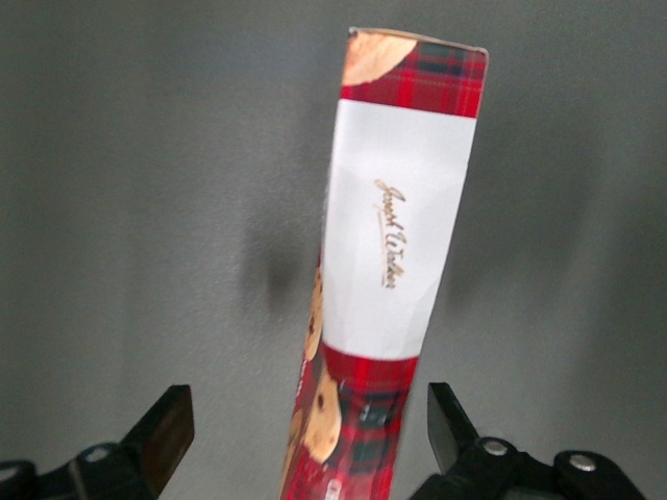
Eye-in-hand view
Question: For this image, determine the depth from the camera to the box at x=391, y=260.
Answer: 4.8 in.

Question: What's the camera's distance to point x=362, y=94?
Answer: It's 4.5 in away.

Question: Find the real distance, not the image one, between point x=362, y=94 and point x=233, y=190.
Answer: Somewhere around 4.1 in.

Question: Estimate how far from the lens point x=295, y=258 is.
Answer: Somewhere near 8.1 in.

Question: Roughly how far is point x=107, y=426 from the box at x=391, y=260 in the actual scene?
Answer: It's about 8.1 in.

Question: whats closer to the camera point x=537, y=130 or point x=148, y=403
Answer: It's point x=537, y=130.

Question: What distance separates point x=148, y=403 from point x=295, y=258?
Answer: The distance is about 4.7 in.

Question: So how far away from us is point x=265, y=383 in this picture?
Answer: 8.6 in, roughly.

